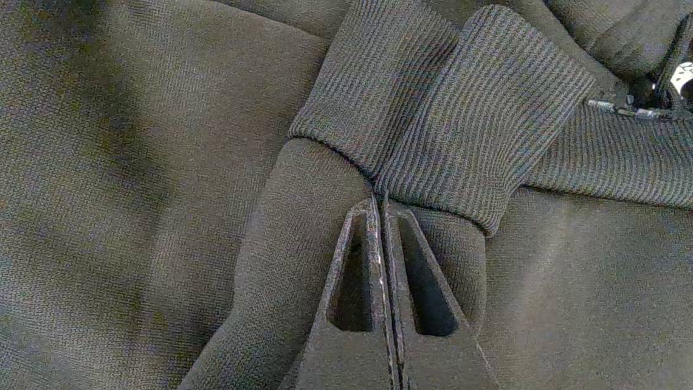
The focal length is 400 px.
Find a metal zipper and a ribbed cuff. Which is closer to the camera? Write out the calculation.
Metal zipper: pixel (622, 109), depth ≈ 15.9 cm
Ribbed cuff: pixel (439, 109), depth ≈ 12.1 cm
Compare the depths: 12.1 < 15.9
Closer: ribbed cuff
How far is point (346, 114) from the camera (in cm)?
12.5
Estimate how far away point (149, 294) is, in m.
0.122
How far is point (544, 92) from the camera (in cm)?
12.4
